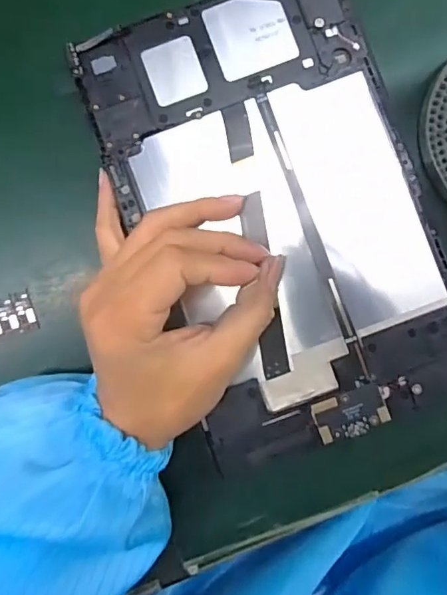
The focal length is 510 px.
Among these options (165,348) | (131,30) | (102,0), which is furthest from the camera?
(102,0)

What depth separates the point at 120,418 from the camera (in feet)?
0.822

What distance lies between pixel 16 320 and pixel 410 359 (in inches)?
8.62

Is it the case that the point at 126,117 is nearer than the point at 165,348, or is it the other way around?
the point at 165,348

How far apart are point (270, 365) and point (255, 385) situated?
13 mm

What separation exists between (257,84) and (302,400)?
0.167m

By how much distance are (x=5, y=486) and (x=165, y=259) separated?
0.128 m

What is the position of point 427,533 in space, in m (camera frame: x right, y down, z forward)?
(0.135, 0.154, 0.355)

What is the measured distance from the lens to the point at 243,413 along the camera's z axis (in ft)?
0.914

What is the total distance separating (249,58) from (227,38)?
1.6cm

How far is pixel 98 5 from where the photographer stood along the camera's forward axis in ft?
1.004

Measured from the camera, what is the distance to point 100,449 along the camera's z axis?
0.255 m

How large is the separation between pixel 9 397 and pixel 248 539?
0.496 feet

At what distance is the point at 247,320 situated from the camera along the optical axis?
0.242m

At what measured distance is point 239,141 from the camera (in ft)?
0.865

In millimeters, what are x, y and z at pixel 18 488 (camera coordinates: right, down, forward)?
(-90, 82, 256)

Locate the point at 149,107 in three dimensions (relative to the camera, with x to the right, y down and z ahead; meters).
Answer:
(-0.039, -0.101, 0.266)

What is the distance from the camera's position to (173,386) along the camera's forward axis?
241 mm

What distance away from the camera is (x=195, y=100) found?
10.32 inches

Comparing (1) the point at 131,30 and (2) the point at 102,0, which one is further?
(2) the point at 102,0

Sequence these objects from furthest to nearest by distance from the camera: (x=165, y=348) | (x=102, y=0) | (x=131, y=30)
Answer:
(x=102, y=0) > (x=131, y=30) > (x=165, y=348)

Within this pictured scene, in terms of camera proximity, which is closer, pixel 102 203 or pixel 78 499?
pixel 78 499

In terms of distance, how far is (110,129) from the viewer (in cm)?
26.6
